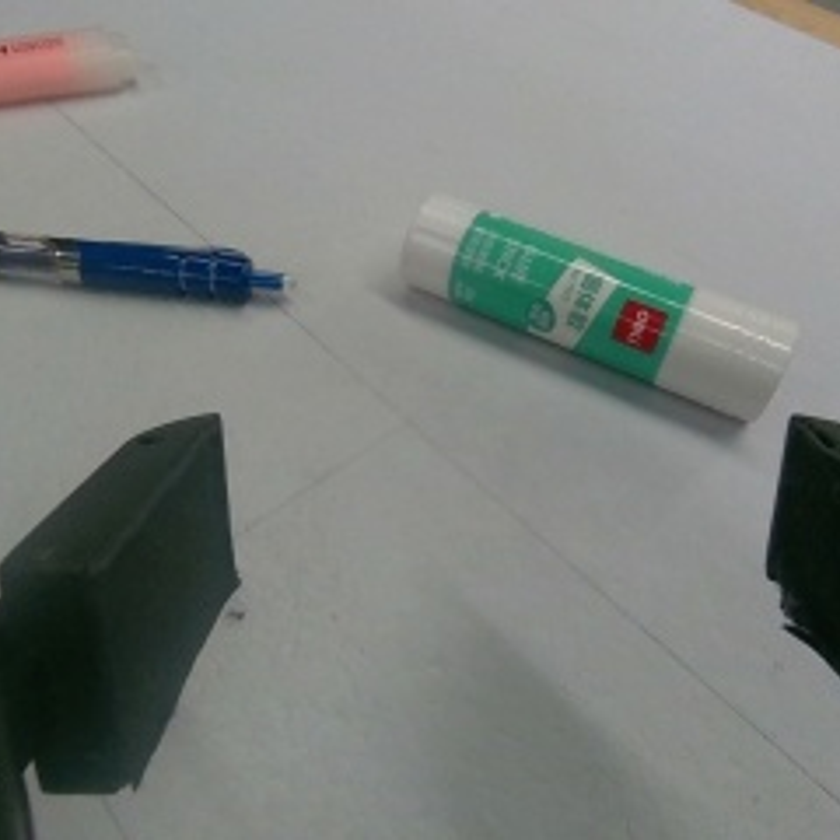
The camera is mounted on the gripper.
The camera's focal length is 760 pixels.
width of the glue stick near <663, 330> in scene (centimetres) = 2
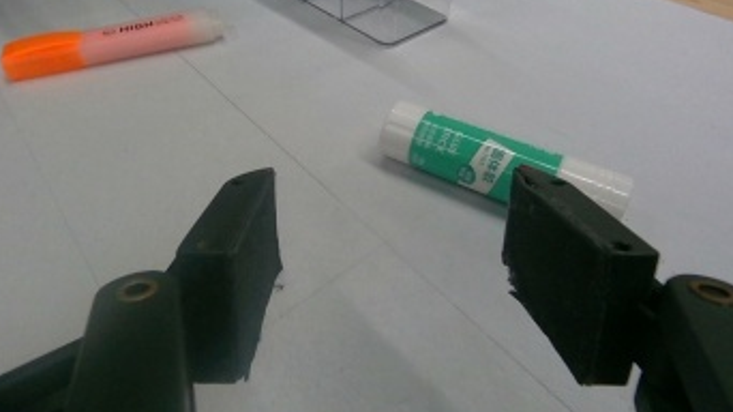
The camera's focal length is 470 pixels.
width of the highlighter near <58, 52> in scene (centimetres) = 2
